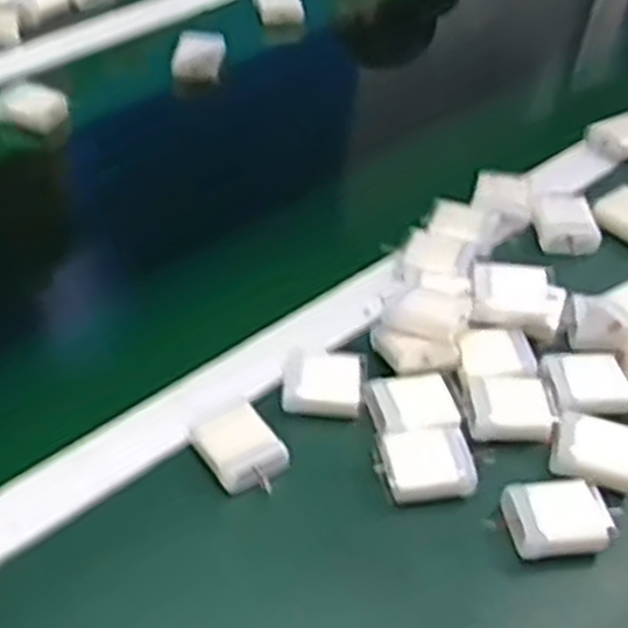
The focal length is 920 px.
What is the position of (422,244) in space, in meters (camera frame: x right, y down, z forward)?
(0.077, -0.047, 0.676)

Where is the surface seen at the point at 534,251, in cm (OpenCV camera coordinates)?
(16.0, -4.3, 69.4)

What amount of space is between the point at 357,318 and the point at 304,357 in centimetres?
6.7

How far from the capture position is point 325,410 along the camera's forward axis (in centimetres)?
55.5

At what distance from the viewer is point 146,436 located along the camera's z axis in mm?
535

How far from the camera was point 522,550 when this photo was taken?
1.612 ft

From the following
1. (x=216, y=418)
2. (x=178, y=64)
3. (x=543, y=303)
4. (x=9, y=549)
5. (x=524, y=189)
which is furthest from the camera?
(x=178, y=64)

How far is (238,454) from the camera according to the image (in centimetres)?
51.6

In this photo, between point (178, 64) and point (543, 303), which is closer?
point (543, 303)

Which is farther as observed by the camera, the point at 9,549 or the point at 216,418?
the point at 216,418

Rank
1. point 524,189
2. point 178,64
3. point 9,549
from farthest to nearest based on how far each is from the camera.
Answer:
point 178,64
point 524,189
point 9,549

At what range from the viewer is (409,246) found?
67.3cm

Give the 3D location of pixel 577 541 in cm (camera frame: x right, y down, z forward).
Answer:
(14.2, 12.3, 49.1)

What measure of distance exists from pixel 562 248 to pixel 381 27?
1.324m

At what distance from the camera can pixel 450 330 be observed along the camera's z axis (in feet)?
1.888

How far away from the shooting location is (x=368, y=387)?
1.854 feet

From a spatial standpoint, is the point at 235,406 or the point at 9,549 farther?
the point at 235,406

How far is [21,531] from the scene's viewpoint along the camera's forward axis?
48.5 cm

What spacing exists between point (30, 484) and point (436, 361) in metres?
0.253

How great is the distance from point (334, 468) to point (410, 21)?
150.6 cm

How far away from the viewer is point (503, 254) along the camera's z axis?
0.688m

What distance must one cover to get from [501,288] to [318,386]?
0.143 metres

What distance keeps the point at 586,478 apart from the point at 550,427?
0.127 ft
